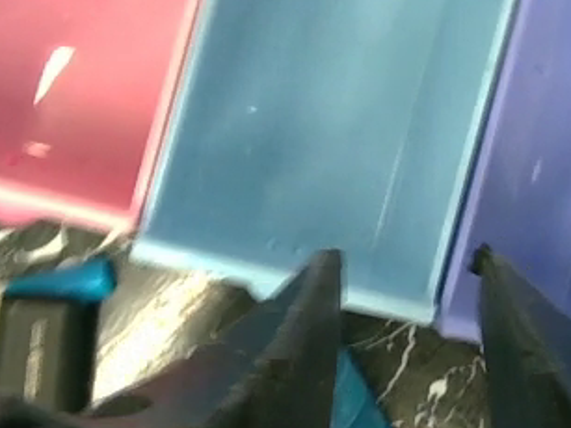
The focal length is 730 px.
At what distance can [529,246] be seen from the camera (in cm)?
25.6

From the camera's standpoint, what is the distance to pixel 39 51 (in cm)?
24.1

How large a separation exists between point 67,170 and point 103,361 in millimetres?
69

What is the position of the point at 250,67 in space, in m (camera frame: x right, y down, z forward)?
(-0.011, -0.048, 0.244)

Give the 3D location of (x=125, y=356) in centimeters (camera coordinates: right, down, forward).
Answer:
(-5.1, 4.6, 25.5)

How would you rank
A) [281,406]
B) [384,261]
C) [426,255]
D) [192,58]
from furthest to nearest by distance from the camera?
[384,261] > [426,255] > [192,58] > [281,406]

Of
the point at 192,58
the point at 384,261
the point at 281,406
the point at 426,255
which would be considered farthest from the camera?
the point at 384,261

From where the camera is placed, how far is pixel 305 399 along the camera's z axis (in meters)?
0.094

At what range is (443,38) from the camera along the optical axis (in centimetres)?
23.8

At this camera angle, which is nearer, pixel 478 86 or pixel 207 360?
pixel 207 360

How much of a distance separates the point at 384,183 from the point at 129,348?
101 millimetres

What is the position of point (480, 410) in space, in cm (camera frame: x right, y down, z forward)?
(7.2, 7.2, 26.4)

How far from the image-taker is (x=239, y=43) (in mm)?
243

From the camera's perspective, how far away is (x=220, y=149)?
0.247 metres

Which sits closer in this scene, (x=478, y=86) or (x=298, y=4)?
(x=478, y=86)

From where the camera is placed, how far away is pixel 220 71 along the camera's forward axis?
0.801 ft

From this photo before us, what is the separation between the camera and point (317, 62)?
0.804ft

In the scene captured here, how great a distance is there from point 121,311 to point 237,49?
9.4 cm

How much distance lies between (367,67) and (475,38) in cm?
5.3

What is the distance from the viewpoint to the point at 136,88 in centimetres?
24.4

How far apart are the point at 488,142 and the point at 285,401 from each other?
11.6 centimetres

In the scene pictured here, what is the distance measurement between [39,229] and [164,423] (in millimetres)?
194

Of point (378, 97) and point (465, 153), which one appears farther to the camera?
point (378, 97)
